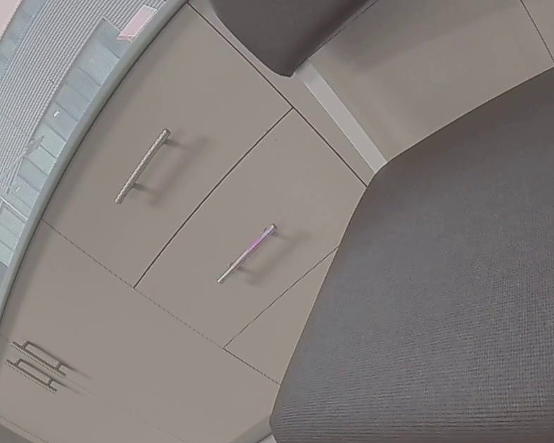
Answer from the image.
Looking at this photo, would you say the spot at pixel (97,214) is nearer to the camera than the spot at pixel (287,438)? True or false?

false

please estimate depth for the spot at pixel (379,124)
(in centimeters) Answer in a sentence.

Relative to the camera, the spot at pixel (379,124) sits at a depth of 56.5cm.

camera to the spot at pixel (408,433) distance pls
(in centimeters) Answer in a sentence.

In camera coordinates, the spot at pixel (408,433) has a depth of 13.8cm.

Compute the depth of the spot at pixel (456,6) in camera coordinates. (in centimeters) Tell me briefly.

The spot at pixel (456,6) is at a depth of 48.0cm.

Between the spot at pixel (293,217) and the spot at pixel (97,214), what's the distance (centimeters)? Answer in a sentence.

Going straight from the spot at pixel (293,217) to the spot at pixel (97,214) covers 34.8cm.

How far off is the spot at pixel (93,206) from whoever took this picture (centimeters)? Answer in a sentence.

Looking through the camera, the spot at pixel (93,206) is about 65.0cm away.

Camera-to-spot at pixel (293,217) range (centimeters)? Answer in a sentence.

The range from the camera to the spot at pixel (293,217) is 63.6cm.

